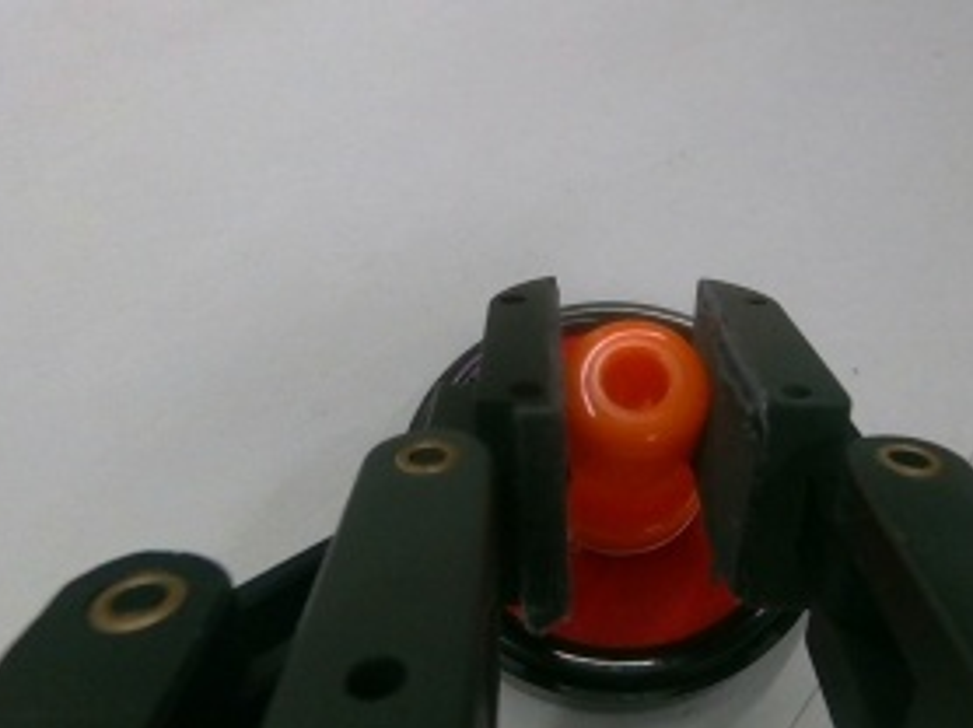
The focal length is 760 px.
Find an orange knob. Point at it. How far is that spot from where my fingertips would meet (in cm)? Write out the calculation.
Where the fingertips would meet: at (607, 387), depth ≈ 10.8 cm
Orange knob: at (631, 365), depth ≈ 10.1 cm
Ahead = object depth - fingertip depth = 10.1 - 10.8 = -0.7 cm
Right of the fingertips ≈ 0.3 cm
Down from the fingertips ≈ -0.3 cm
Straight-line distance = √(ahead² + right² + down²) = √((-0.7)² + 0.3² + (-0.3)²) = 0.8 cm
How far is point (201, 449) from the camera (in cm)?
13.5
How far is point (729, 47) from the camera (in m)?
0.196
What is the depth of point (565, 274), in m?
0.156
